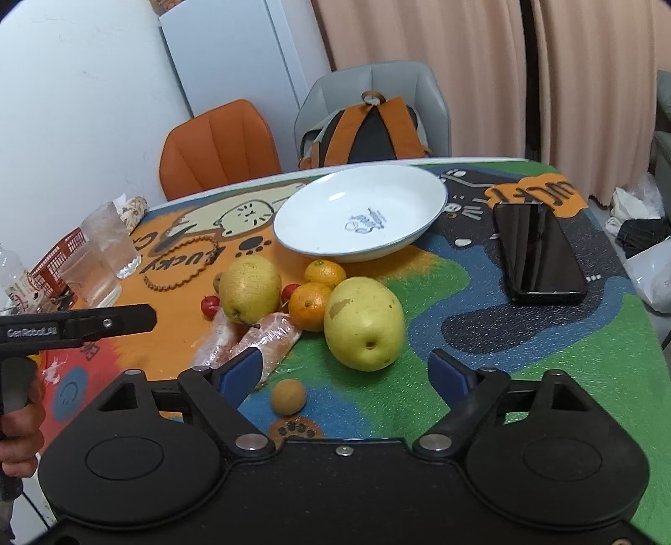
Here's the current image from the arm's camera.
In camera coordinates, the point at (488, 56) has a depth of 1090 mm.
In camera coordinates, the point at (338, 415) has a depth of 212 mm.
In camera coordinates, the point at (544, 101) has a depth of 1123 mm.
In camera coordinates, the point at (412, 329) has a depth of 255 mm.
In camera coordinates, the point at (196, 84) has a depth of 1024 mm.
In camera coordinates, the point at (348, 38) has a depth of 1194 mm.
